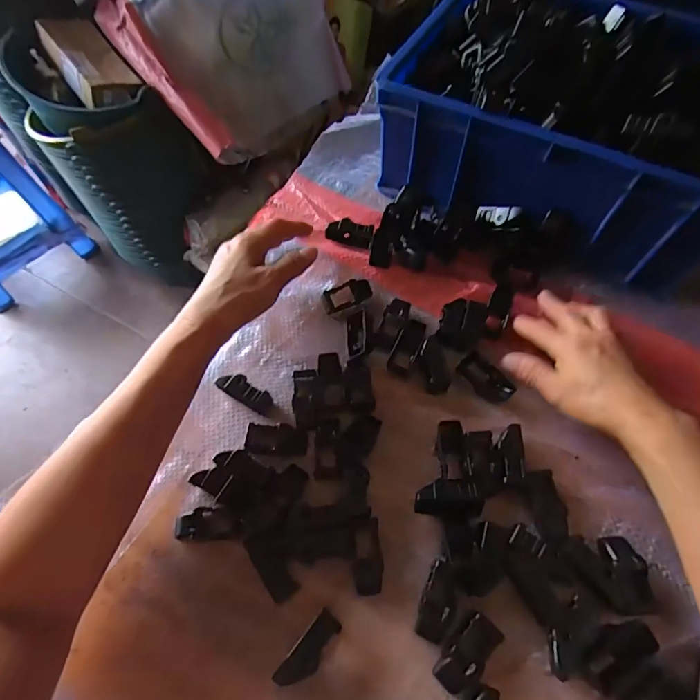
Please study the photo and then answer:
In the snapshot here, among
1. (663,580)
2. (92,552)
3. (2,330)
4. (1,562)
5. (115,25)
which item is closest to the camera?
(1,562)

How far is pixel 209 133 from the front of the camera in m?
0.901

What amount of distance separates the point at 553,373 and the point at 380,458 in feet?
0.514

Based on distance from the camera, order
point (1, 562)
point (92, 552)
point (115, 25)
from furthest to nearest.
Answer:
point (115, 25) > point (92, 552) > point (1, 562)

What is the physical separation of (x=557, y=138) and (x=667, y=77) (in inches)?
4.03

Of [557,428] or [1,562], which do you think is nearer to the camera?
[1,562]

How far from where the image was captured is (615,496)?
0.344 m

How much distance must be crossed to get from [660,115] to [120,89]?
3.179 feet

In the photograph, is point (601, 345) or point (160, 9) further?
point (160, 9)

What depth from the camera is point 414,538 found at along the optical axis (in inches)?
12.87

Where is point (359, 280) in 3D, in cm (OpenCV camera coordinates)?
(0.9, -6.8, 42.5)

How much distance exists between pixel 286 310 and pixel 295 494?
17.5 centimetres

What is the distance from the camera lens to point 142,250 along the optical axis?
116.9cm

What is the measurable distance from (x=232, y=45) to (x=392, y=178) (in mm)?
749

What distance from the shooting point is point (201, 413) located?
1.235 ft

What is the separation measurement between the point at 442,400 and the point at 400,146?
25.8 centimetres

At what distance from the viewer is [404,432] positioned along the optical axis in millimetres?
369

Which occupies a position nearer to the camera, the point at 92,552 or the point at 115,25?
the point at 92,552

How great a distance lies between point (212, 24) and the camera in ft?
3.093

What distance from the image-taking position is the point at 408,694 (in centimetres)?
28.4

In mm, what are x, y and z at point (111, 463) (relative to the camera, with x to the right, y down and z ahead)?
(-152, 72, 276)

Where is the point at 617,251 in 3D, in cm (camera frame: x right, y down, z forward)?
(25.3, -9.3, 41.2)

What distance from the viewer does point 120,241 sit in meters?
1.142
